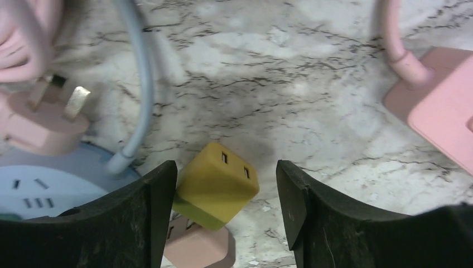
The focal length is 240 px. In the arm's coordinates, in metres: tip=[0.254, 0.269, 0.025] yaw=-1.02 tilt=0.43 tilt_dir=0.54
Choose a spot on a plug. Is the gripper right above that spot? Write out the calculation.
Plug: pixel (219, 186)
Where the gripper would land: (227, 165)
Gap right in the image ≈ -0.005 m
Gap up in the image ≈ -0.005 m
Image right, in the arm's axes = (cos(yaw), sin(yaw)) = (cos(-1.02), sin(-1.02)) = (0.523, -0.852)
Image up, in the arm's axes = (-sin(yaw), cos(yaw)) = (0.852, 0.523)
Move = gap right * image right + gap up * image up = -0.005 * (0.523, -0.852) + (-0.005) * (0.852, 0.523) = (-0.007, 0.002) m
Goal = tip + move = (0.254, 0.269) + (-0.007, 0.002) = (0.247, 0.271) m
Distance to move = sqrt((-0.007)^2 + 0.002^2) = 0.007 m
Lined up (within 0.02 m)? 0.007 < 0.02, so yes
